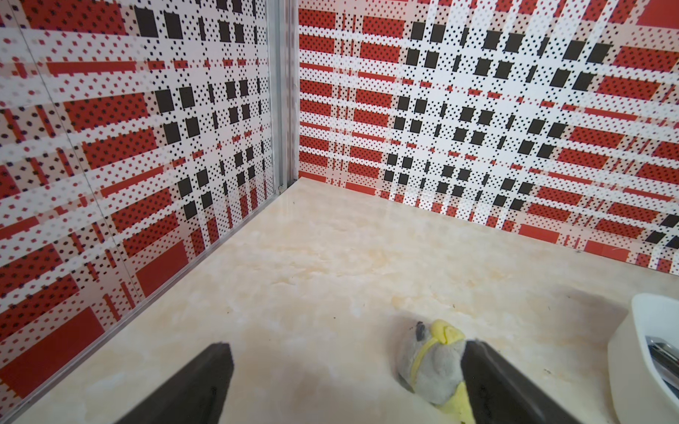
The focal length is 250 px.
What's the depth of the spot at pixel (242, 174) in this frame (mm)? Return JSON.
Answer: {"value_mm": 448}
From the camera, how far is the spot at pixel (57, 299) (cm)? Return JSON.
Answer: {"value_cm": 23.7}
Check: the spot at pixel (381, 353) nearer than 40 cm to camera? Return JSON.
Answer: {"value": true}
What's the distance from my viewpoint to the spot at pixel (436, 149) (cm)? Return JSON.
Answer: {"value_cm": 47.3}
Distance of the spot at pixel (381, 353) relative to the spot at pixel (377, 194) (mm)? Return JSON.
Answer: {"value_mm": 347}
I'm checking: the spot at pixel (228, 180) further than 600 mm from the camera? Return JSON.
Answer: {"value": false}
